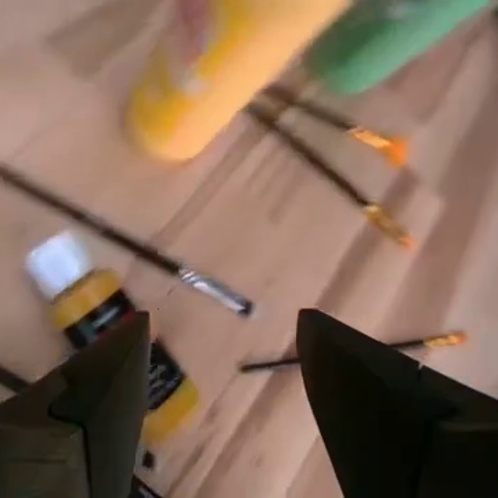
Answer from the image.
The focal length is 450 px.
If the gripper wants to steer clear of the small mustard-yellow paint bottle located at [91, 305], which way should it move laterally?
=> right
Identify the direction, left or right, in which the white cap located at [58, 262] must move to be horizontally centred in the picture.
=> right
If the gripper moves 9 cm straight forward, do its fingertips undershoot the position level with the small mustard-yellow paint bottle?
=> no
